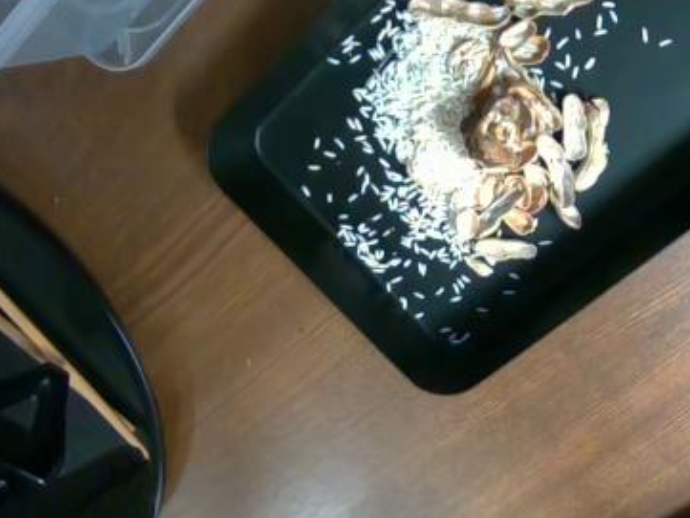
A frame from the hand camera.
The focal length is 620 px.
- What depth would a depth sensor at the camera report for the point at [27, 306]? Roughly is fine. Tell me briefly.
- Roughly 42 centimeters.
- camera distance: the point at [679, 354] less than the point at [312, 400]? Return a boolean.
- True
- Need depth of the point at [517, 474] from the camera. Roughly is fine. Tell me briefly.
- Roughly 38 centimeters.
